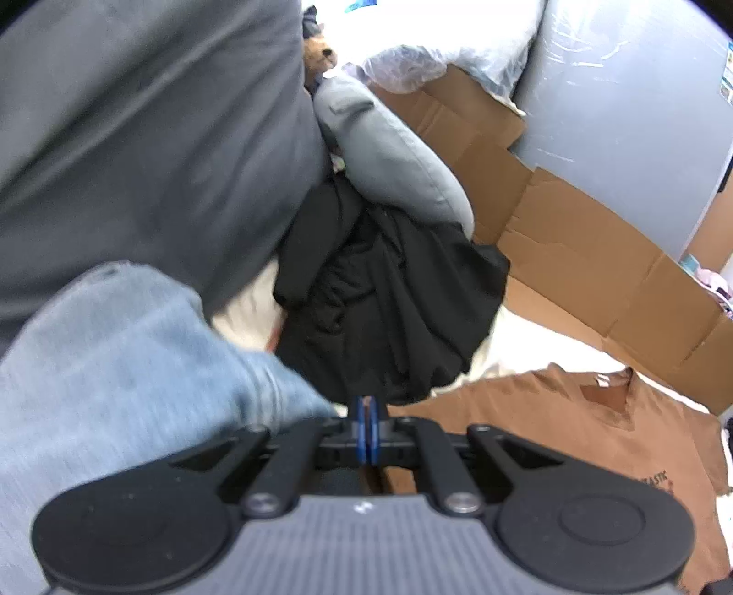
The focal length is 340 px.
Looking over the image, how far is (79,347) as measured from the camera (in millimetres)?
135

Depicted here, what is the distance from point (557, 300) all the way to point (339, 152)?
50.4cm

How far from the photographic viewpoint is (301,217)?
1.060 feet

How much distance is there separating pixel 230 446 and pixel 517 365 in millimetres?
392

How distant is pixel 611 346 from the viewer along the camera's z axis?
1.805 feet

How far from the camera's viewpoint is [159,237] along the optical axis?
225 millimetres

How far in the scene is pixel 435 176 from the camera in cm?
33.9

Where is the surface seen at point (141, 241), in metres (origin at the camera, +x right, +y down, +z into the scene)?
(-0.167, -0.061, 0.211)

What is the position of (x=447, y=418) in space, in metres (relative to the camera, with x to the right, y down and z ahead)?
(0.076, 0.086, 0.289)

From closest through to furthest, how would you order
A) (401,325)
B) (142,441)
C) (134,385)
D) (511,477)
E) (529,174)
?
(511,477), (142,441), (134,385), (401,325), (529,174)

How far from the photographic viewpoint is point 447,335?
0.329 m

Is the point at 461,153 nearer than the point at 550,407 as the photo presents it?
No

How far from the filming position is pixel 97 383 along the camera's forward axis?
116 mm

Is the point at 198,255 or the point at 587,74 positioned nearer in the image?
the point at 198,255

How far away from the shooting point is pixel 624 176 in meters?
0.431

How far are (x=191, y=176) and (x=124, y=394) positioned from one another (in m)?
0.188

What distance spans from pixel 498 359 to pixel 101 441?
0.383 meters

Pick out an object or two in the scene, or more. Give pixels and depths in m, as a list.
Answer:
- grey pillow [390, 151]: 0.320 m
- crumpled black garment [390, 297]: 0.331 m
- large dark grey cushion [137, 137]: 0.166 m
